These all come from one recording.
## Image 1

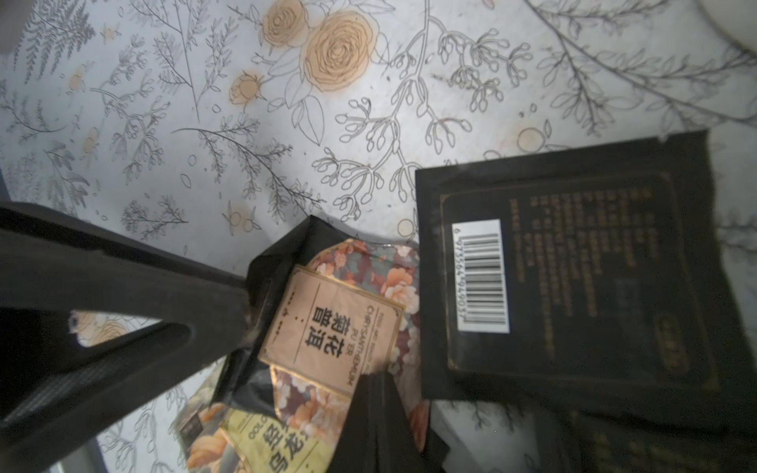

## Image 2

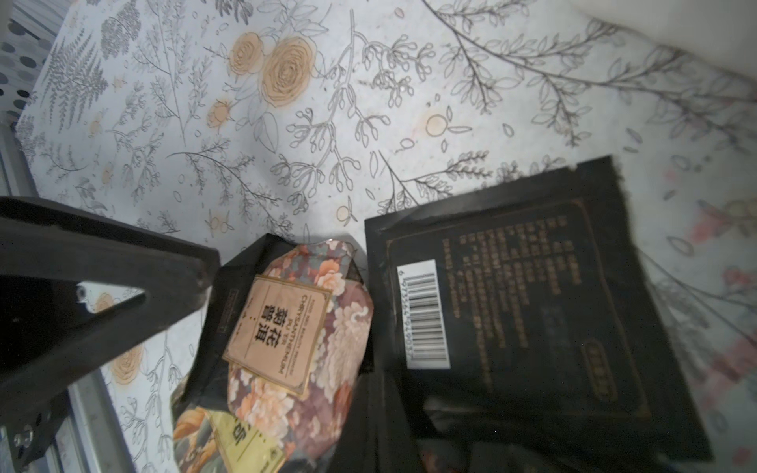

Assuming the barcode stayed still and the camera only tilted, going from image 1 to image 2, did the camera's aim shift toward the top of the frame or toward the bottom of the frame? toward the top of the frame
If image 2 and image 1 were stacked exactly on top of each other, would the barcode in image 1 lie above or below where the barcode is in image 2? above
